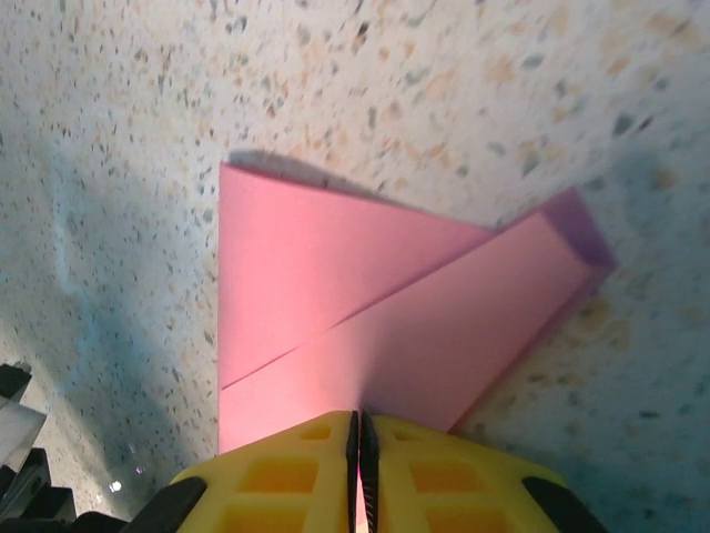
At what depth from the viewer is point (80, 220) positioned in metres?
0.155

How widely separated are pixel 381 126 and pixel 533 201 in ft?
0.095

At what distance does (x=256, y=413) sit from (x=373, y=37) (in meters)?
0.093

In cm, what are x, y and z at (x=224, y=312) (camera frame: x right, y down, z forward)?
(-3.5, 1.1, 11.4)

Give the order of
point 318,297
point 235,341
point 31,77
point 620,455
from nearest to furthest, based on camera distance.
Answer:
point 620,455, point 318,297, point 235,341, point 31,77

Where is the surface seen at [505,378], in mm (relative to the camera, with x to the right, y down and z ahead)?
(25, 18, 73)

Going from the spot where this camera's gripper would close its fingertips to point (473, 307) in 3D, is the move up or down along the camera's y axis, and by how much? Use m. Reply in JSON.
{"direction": "up", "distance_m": 0.029}

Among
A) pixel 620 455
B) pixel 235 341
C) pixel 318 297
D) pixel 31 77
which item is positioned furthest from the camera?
pixel 31 77

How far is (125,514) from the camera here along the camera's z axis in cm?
19.6

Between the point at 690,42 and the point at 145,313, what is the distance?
147mm

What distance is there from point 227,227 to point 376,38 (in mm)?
56

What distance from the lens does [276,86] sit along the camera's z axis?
3.46 inches

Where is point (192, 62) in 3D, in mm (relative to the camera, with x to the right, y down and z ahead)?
(-39, -49, 101)

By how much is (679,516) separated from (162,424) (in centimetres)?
14.8

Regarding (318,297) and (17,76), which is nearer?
(318,297)

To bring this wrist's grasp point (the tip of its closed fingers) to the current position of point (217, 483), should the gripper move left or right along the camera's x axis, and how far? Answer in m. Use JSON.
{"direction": "left", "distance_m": 0.021}

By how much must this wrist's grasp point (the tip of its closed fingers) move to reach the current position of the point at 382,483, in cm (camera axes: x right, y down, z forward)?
(0.2, -0.4, -3.0)

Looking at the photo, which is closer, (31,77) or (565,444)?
(565,444)

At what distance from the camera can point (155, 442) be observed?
0.523ft

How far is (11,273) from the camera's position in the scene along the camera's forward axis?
0.216 metres

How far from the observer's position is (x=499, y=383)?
7.4cm

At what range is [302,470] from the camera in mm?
69

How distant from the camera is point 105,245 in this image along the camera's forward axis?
148 mm

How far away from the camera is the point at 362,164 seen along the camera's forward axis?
80mm

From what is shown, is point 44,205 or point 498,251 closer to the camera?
point 498,251

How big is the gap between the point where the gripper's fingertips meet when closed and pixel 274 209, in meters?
0.052

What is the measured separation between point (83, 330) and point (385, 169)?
0.522 ft
